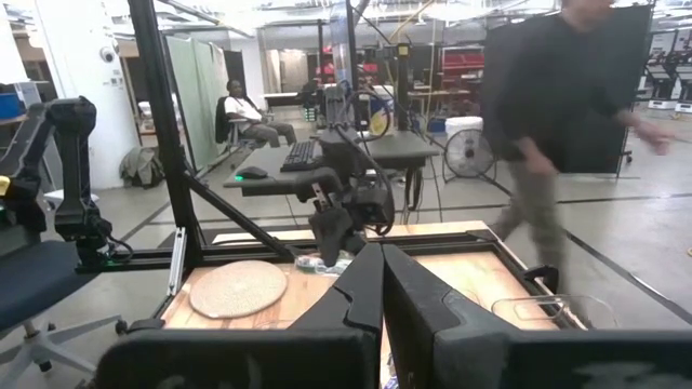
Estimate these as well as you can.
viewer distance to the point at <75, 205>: 0.7 m
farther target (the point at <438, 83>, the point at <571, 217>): the point at <438, 83>
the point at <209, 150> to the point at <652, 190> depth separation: 1.2 m
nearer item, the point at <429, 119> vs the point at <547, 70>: the point at <547, 70>
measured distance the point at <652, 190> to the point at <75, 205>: 4.4 m
